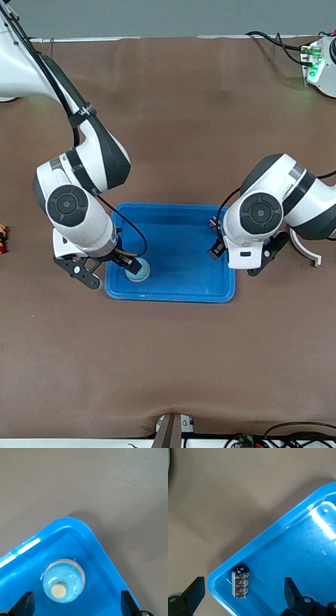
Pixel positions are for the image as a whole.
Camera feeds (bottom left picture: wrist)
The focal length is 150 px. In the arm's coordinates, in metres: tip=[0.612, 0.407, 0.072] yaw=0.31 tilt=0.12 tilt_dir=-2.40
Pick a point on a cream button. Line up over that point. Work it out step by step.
Cream button: pixel (58, 591)
Where the gripper would land: (83, 573)
Error right in the picture ≈ -0.031 m
Error up in the picture ≈ -0.013 m
Picture right, in the arm's axes = (cos(yaw), sin(yaw)) = (cos(0.31), sin(0.31)) = (0.952, 0.305)
Picture up, in the arm's axes = (-sin(yaw), cos(yaw)) = (-0.305, 0.952)
Move = error right × picture right + error up × picture up = -0.031 × (0.952, 0.305) + (-0.013) × (-0.305, 0.952) = (-0.026, -0.022) m
Target = tip + move = (0.612, 0.407) + (-0.026, -0.022) = (0.586, 0.385) m
Length of the move = √((-0.026)² + (-0.022)²) = 0.034 m
Lined up to begin with (within 0.02 m)? 0.034 ≥ 0.02, so no
